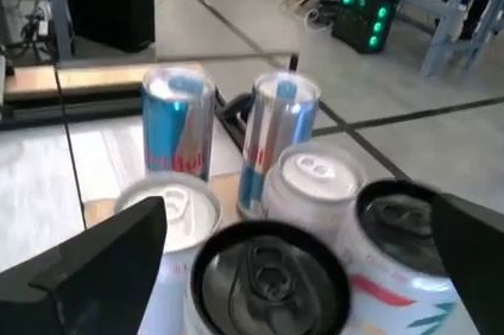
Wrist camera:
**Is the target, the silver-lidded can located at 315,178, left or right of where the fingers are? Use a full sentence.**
To center on the silver-lidded can located at 315,178, the arm must translate right.

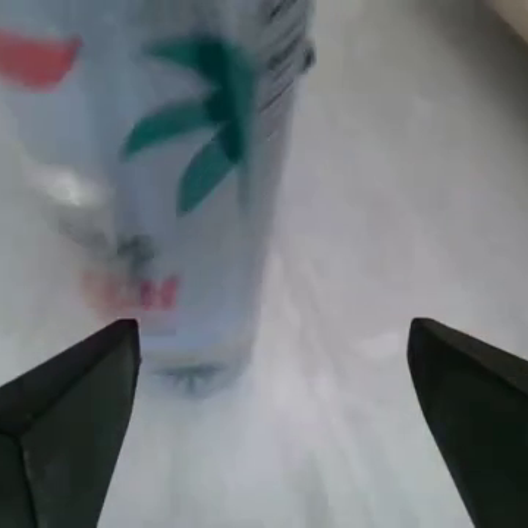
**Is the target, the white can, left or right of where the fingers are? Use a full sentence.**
To center on the white can, the arm must translate left.

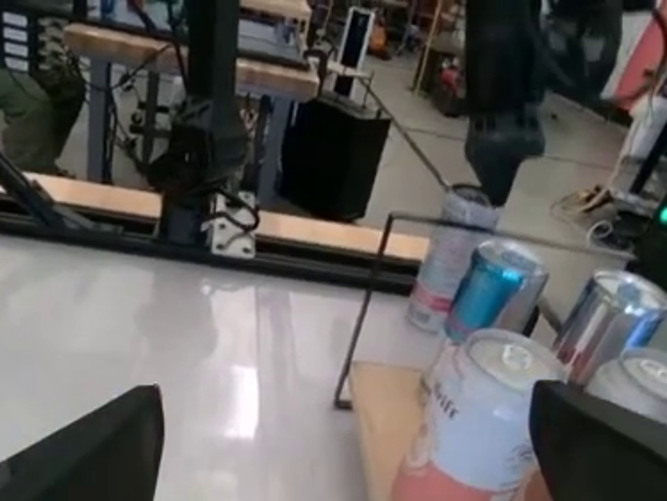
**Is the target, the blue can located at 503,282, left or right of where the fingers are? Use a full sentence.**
To center on the blue can located at 503,282, the arm must translate right.

